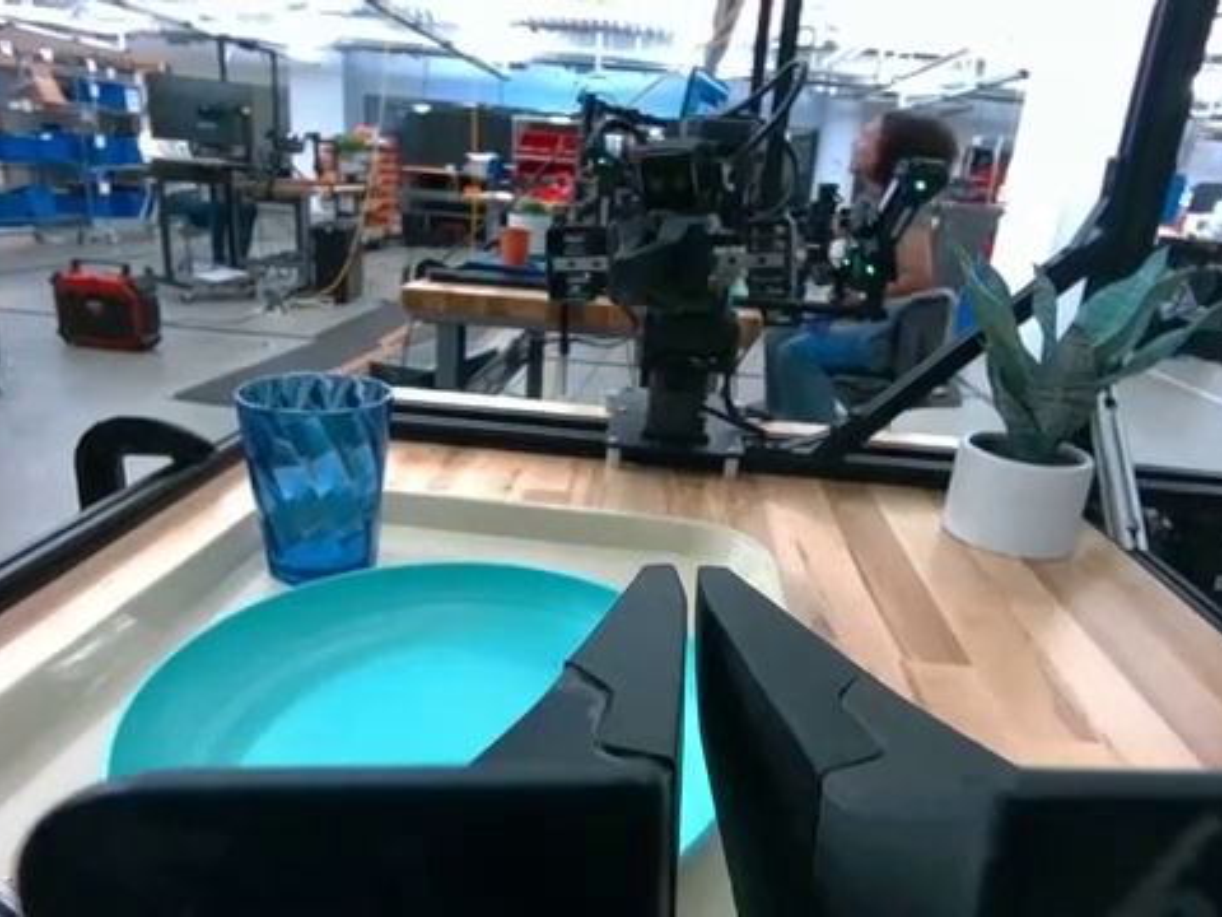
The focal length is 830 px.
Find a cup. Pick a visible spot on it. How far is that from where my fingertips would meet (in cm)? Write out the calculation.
Where the fingertips would meet: pixel (708, 610), depth ≈ 11.0 cm
Cup: pixel (311, 416), depth ≈ 45.8 cm
Forward = object depth - fingertip depth = 45.8 - 11.0 = 34.8 cm
Right of the fingertips ≈ -18.8 cm
Down from the fingertips ≈ -4.6 cm
Straight-line distance = √(forward² + right² + down²) = √(34.8² + (-18.8)² + (-4.6)²) = 39.8 cm
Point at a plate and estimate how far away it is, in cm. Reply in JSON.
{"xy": [380, 671], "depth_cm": 40.6}
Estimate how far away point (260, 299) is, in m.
5.273
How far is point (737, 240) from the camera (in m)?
0.607
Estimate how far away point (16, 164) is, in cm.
486.4
